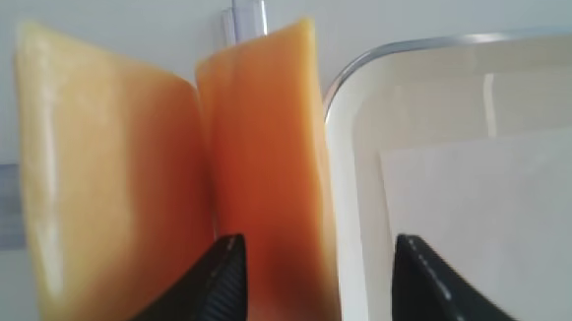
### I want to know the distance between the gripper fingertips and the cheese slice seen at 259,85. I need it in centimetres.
4 cm

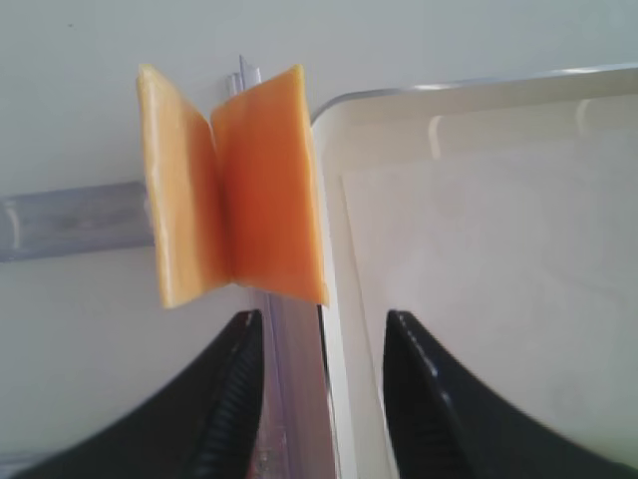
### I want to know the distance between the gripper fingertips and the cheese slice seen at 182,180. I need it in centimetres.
9 cm

